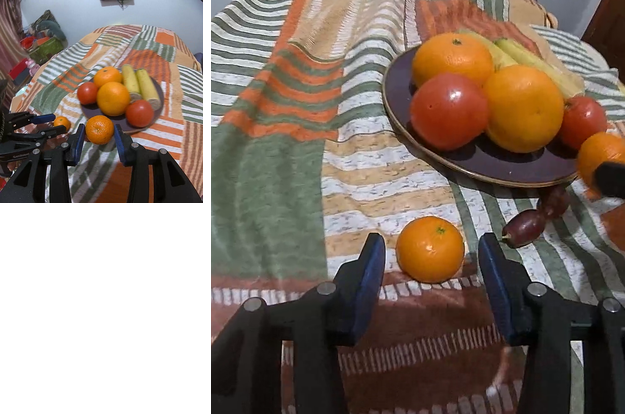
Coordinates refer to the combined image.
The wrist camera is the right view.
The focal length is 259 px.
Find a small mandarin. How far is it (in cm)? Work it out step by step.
Pixel: (430, 248)
Opposite edges: (394, 250), (465, 250)
Size in the image = 465 − 394 = 71 px
Physical size ≈ 3.4 cm
Distance = focal length × physical size ÷ size in the image = 259 × 3.4 ÷ 71 = 12.4 cm
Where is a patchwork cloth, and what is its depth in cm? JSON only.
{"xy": [263, 137], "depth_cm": 15.3}
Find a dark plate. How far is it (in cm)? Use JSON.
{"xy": [487, 165], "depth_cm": 17.5}
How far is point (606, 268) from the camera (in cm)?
13.3
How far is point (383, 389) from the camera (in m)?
0.090
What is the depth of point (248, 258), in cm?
11.0
